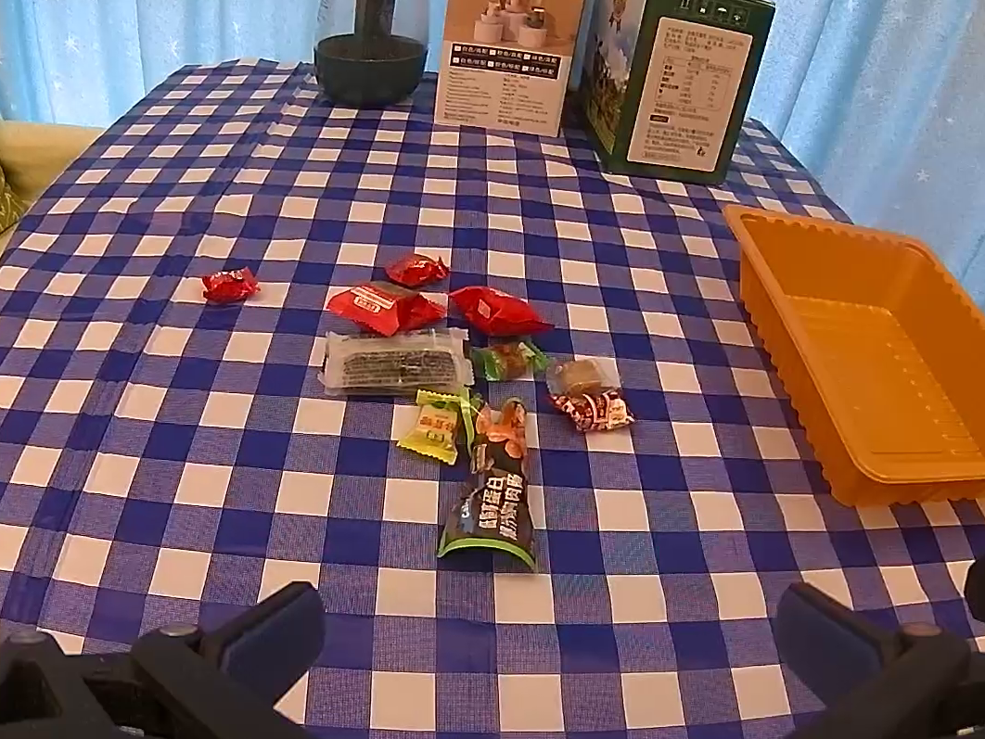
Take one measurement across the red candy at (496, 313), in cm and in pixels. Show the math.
True size: about 6.7 cm
Opposite edges: (448, 296), (543, 331)
Size in the image = sqrt((543 - 448)^2 + (331 - 296)^2) = 101 px
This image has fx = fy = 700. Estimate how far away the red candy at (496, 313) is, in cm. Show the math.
Depth = focal length * true size / size in the image = 700 * 6.7 / 101 = 46.4 cm
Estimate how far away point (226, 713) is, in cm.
6.9
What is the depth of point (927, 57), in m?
0.776
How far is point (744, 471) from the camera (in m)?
0.407
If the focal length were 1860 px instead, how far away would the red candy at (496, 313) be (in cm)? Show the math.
Depth = focal length * true size / size in the image = 1860 * 6.7 / 101 = 123.4 cm
